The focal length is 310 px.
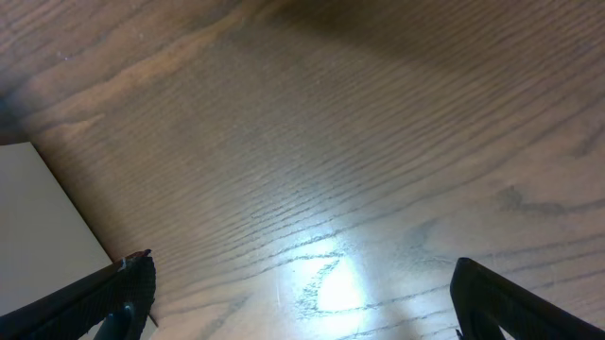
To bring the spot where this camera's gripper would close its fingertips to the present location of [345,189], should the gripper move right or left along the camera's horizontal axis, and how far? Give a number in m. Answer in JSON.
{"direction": "right", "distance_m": 0.034}

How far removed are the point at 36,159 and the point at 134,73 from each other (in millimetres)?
111

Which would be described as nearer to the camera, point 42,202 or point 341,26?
point 341,26

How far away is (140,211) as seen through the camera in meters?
0.251

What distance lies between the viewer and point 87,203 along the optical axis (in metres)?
0.255

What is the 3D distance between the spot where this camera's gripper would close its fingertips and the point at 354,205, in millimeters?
140

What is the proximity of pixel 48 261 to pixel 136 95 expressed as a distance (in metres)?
0.134

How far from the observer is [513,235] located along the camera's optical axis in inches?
8.67

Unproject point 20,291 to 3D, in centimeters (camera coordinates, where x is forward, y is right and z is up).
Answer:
(19.4, -17.8, -7.8)

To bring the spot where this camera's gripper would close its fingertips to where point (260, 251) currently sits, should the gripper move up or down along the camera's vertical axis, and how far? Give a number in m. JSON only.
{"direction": "down", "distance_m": 0.032}

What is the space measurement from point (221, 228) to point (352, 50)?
0.165m

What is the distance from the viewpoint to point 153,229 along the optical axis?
0.830 ft

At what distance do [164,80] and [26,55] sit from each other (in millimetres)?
112

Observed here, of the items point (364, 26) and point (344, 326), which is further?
point (344, 326)

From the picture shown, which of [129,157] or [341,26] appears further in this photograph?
[129,157]

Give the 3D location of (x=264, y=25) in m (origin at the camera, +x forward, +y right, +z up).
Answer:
(0.208, -0.024, 0.098)

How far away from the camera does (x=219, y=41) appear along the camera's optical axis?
0.214 metres

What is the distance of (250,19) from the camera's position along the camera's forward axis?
209 mm

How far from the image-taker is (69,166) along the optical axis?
249 mm

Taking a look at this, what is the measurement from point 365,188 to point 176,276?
0.176m

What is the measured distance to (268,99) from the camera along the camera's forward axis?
0.718 feet

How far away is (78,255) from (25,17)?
184 mm

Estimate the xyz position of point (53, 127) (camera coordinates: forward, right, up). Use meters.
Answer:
(0.243, -0.197, 0.032)

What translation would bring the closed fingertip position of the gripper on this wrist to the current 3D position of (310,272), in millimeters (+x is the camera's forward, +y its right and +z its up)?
(151, 9, -48)

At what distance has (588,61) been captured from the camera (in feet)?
0.625
